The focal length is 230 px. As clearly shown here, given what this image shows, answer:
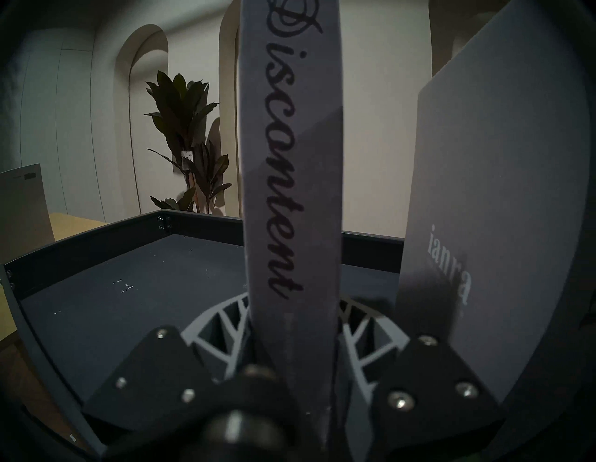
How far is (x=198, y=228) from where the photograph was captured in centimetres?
46.9

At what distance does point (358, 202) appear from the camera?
1.341 m

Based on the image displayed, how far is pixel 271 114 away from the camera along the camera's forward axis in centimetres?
6.5

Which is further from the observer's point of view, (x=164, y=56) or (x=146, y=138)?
(x=146, y=138)

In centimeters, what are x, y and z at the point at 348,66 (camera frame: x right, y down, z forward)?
(29.1, -90.1, 113.0)

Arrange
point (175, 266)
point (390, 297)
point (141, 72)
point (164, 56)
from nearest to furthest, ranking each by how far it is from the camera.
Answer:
point (390, 297), point (175, 266), point (164, 56), point (141, 72)

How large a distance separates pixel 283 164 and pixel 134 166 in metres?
2.735

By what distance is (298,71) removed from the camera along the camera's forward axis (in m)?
0.062

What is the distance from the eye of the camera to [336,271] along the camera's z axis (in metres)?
0.077

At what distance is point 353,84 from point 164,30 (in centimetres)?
156.1

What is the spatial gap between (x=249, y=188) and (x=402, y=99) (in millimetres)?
1358

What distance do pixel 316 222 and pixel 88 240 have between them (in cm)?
46.1

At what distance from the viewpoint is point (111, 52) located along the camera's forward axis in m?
1.626

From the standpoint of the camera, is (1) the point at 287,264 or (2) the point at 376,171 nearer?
(1) the point at 287,264

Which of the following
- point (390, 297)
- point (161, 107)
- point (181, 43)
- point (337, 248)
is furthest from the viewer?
point (181, 43)

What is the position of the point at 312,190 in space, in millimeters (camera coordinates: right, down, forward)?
(5, -13, 71)

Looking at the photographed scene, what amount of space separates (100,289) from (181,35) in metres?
1.960

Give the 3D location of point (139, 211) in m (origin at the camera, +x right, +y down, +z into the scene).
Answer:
(-1.677, -0.219, 2.298)

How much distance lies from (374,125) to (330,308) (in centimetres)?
132.6

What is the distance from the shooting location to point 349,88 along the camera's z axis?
3.823 feet

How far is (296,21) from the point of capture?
0.192ft

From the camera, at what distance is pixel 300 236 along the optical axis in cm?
7.4

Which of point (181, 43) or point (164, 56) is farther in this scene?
point (164, 56)
